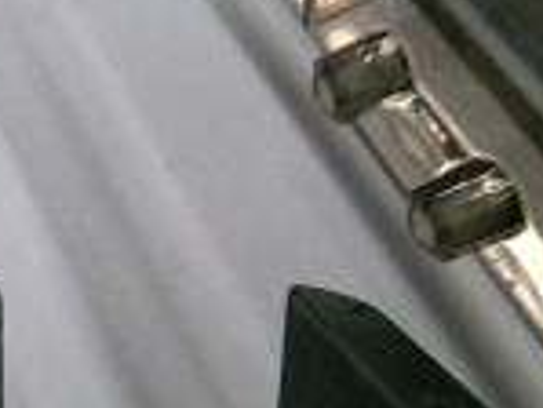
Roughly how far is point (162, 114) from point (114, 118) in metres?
0.01

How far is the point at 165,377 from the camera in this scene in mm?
175

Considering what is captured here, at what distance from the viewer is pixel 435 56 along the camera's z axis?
23.7cm

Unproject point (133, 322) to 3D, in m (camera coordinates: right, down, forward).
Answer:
(-0.032, 0.027, 0.181)

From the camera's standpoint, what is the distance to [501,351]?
19.1 cm

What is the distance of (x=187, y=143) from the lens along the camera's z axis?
0.21m

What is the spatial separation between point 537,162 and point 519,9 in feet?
0.14

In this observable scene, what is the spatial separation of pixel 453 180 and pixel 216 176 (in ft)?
0.33

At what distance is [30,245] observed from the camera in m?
0.19

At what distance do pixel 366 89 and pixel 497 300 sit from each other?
94 millimetres

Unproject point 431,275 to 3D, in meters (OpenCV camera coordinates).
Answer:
(0.036, 0.017, 0.199)

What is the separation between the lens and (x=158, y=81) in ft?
0.73

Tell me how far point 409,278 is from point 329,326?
110 millimetres

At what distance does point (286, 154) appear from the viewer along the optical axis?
0.699 ft

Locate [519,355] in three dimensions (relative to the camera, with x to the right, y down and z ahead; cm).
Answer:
(5.3, 3.4, 19.1)

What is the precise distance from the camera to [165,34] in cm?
23.1

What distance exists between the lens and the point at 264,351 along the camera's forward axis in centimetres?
18.2
